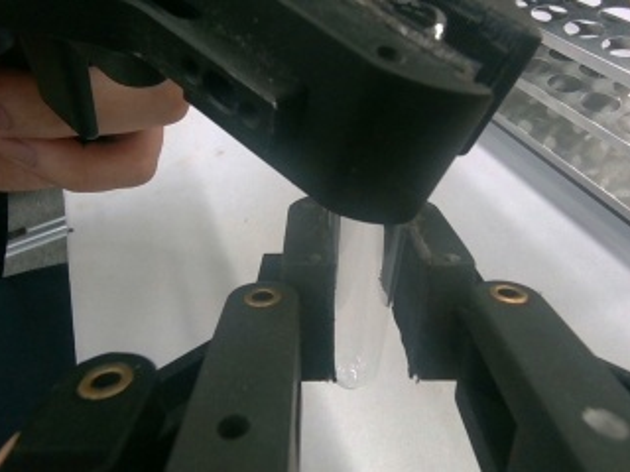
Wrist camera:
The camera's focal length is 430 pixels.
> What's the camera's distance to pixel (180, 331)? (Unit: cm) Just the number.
20.8
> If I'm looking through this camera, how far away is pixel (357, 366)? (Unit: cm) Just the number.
10.1
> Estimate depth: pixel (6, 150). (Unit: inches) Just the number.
5.2
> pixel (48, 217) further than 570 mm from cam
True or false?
true
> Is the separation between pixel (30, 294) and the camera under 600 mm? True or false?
true
